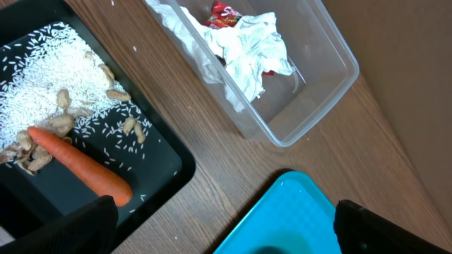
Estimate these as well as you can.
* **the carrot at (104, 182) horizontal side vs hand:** left
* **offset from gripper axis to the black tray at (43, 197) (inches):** left 8, then down 5
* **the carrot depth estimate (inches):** 10
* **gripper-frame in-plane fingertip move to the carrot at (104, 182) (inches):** left 6, then down 4
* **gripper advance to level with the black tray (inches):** 5
